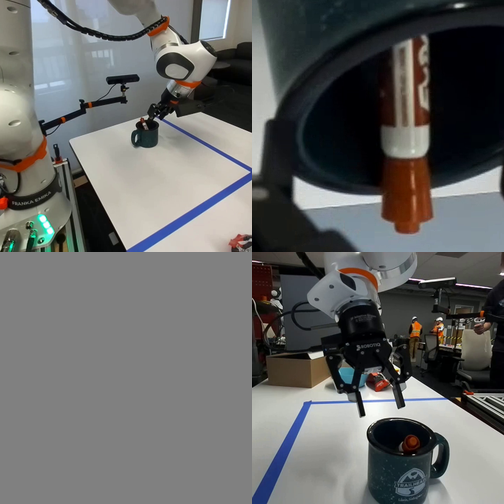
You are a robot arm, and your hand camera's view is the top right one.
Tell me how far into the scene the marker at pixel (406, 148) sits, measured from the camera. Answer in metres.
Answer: 0.22 metres or so.
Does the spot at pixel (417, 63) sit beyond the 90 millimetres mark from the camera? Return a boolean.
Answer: True
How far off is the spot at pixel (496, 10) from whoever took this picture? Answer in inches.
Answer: Somewhere near 7 inches.
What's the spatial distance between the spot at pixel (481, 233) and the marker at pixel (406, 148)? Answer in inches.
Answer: roughly 42 inches
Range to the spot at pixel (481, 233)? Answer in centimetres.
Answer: Looks like 125 centimetres.
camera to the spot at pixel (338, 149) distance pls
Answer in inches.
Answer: It's about 9 inches away.
